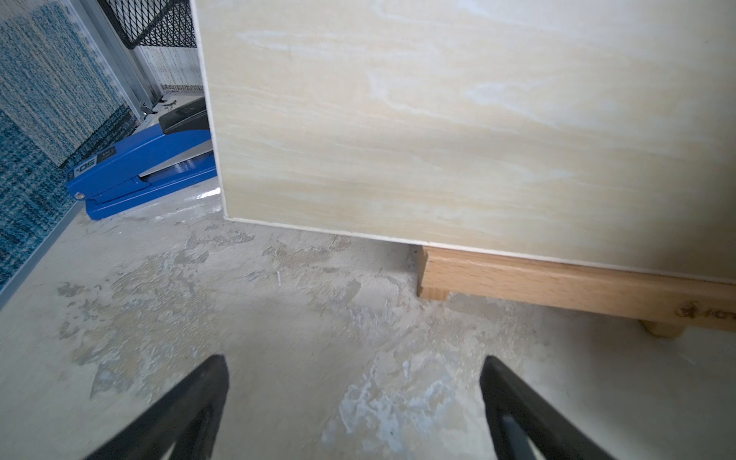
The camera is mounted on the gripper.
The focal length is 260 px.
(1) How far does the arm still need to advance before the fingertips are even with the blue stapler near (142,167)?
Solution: Roughly 158 millimetres ahead of the tips.
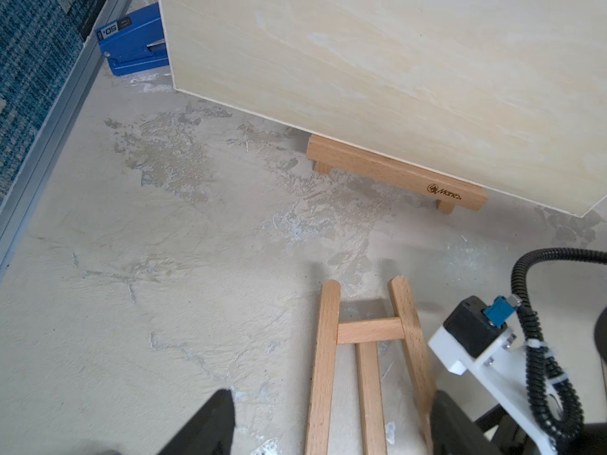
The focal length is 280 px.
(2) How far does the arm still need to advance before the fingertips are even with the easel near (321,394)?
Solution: Roughly 104 millimetres ahead of the tips.
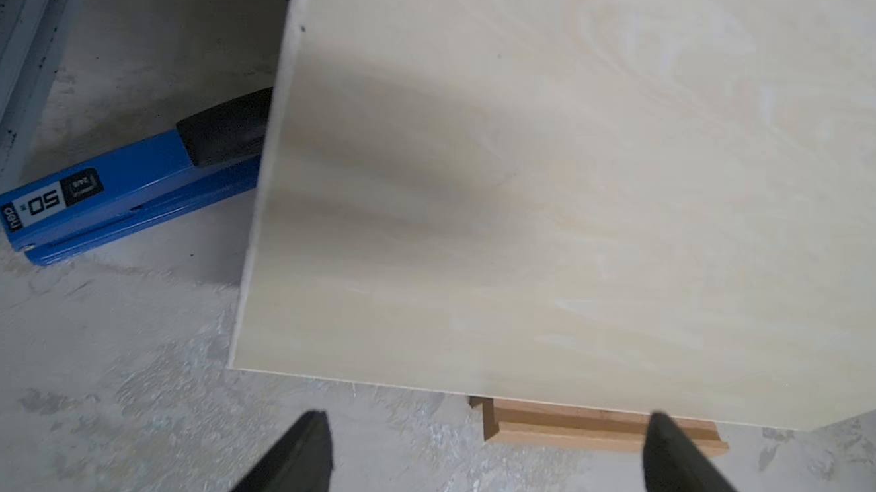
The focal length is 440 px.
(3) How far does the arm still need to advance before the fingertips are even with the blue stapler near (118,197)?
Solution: Roughly 126 millimetres ahead of the tips.
